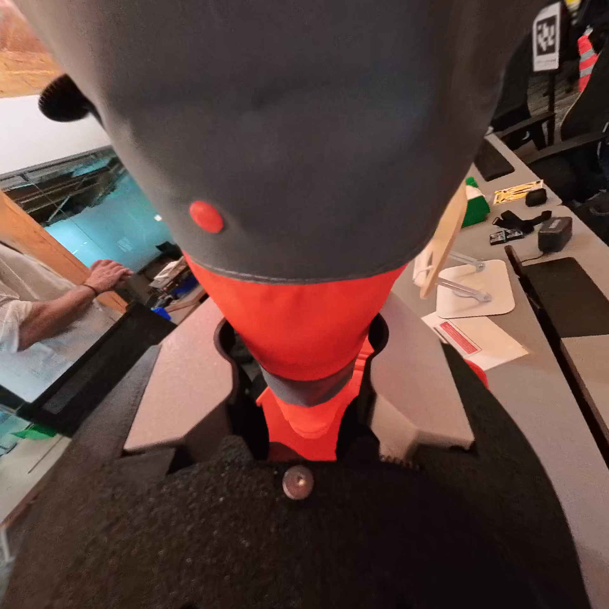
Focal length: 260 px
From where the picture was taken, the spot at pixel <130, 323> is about 98 cm away.
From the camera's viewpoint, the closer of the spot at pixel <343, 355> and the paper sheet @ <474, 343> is the spot at pixel <343, 355>.
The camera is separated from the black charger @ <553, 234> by 63 cm.
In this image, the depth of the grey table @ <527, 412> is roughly 43 cm.
